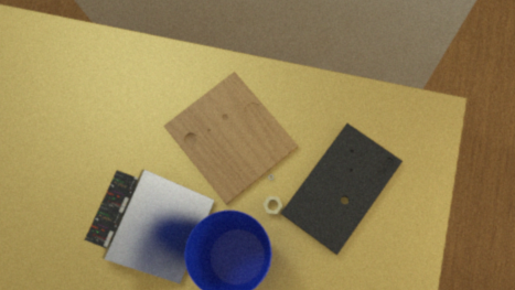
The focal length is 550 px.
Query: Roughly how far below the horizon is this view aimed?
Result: 75 deg.
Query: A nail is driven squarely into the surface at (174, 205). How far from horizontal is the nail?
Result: 52 deg.
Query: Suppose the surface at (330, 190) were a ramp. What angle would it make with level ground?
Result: 0 deg.
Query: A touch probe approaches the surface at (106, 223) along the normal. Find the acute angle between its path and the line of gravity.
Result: 0 deg.
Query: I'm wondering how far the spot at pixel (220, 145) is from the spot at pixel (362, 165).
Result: 28 cm.
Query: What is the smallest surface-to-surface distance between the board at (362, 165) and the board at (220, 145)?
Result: 5 cm.
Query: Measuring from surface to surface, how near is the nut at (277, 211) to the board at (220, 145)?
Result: 4 cm.
